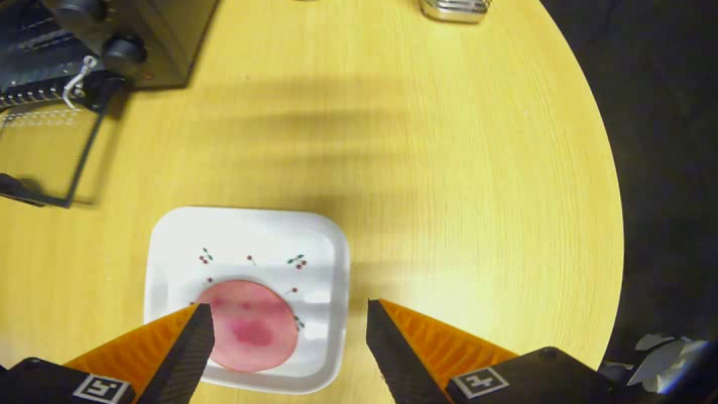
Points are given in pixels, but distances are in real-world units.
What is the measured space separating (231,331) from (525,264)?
0.780 feet

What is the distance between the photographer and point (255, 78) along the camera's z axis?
0.271 m

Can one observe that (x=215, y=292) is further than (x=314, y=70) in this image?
No

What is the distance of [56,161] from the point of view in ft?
0.802

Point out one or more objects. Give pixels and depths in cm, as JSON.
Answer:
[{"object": "pink food", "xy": [247, 327], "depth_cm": 22.2}, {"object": "black toaster oven", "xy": [81, 0], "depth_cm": 11.3}, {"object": "white square plate", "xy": [252, 247], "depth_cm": 24.0}]

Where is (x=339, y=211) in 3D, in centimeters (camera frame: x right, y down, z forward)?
(-1.4, 0.8, 24.9)

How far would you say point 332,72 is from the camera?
27.4 cm

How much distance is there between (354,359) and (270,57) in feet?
1.015

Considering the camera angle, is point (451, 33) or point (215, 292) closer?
point (215, 292)

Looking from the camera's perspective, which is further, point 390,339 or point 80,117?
point 80,117

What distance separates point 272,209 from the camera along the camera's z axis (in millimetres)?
248

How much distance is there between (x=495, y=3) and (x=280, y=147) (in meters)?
0.332

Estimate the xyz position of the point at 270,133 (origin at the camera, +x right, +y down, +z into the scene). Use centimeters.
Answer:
(-7.2, -6.5, 26.0)

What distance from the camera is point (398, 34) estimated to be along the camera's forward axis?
0.940 ft

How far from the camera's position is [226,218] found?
0.796 feet

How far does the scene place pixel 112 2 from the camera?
0.438 ft

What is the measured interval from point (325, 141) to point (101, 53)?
20.4 cm

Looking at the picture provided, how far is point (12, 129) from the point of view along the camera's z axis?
0.810ft
